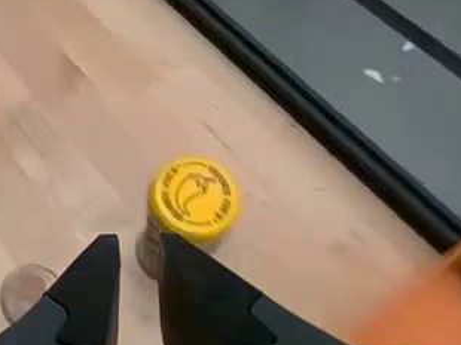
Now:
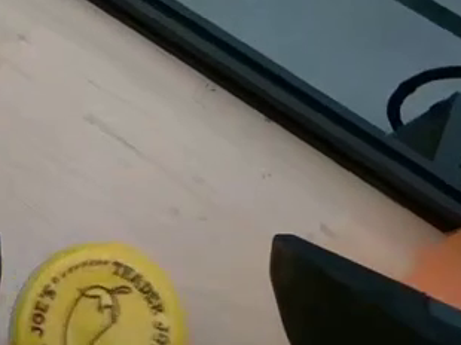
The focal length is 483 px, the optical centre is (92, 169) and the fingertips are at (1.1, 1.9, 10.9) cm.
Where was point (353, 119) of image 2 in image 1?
[391, 163]
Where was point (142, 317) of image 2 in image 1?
[218, 194]
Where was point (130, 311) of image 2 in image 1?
[212, 190]
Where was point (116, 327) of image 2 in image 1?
[204, 195]
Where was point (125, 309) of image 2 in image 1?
[210, 189]
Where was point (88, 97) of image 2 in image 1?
[209, 113]
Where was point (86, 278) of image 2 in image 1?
[194, 169]
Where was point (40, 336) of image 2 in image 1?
[166, 187]
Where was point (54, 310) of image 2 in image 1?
[175, 178]
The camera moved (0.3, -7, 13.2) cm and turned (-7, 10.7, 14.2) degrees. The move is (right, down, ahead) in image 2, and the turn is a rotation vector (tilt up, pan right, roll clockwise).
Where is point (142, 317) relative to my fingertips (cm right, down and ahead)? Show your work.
Match in image 1: (218, 194)
Lens distortion: small
Corrected for the turn = (218, 194) rotated by (7, -10.7, -14.2) degrees = (121, 116)
Shift in y = 116 - 317 = -201 px
Pixels from centre = 116 - 169 = -53 px
Depth = (focal length * move down - pixels from centre * move ahead) / shift = (483 * (-7) - (-53) * 13.2) / (-201) = (-3381 - (-699.6)) / (-201) = -2681.4 / (-201) = 13.3 cm
Right of the camera = (x - centre x) * depth / focal length = (142 - 92) * 13.3 / 483 = 1.4 cm
Down from the camera = (y - centre y) * depth / focal length = (317 - 169) * 13.3 / 483 = 4.1 cm
From the fingertips = (right, down, depth) - fingertips = (1.4, 4.1, 13.3) - (1.1, 1.9, 10.9) = (0.3, 2.2, 2.4) cm
Between the fingers? no
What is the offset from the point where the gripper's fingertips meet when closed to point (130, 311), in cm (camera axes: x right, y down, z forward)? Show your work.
Match in image 1: (212, 190)
Lens distortion: small
Corrected for the turn = (212, 190) rotated by (7, -10.7, -14.2) degrees = (115, 113)
Shift in y = 113 - 311 = -198 px
Pixels from centre = 113 - 169 = -56 px
Depth = (focal length * move down - pixels from centre * move ahead) / shift = (483 * (-7) - (-56) * 13.2) / (-198) = (-3381 - (-739.2)) / (-198) = -2641.8 / (-198) = 13.3 cm
Right of the camera = (x - centre x) * depth / focal length = (130 - 92) * 13.3 / 483 = 1.0 cm
Down from the camera = (y - centre y) * depth / focal length = (311 - 169) * 13.3 / 483 = 3.9 cm
From the fingertips = (right, down, depth) - fingertips = (1.0, 3.9, 13.3) - (1.1, 1.9, 10.9) = (-0.1, 2.0, 2.4) cm
Between the fingers? no
